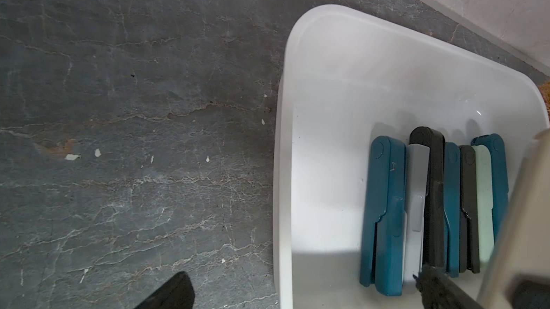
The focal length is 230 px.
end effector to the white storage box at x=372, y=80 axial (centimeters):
20.9
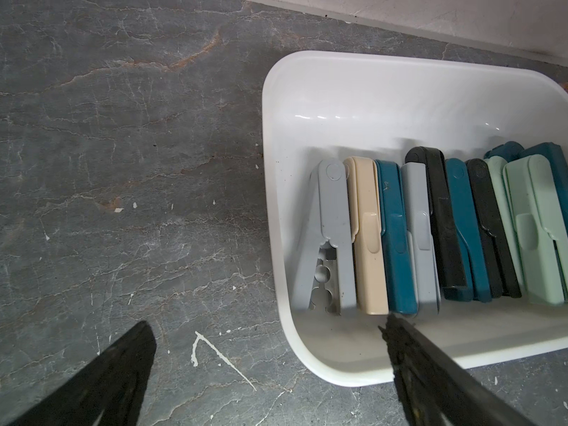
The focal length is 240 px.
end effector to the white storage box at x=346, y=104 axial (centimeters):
22.5
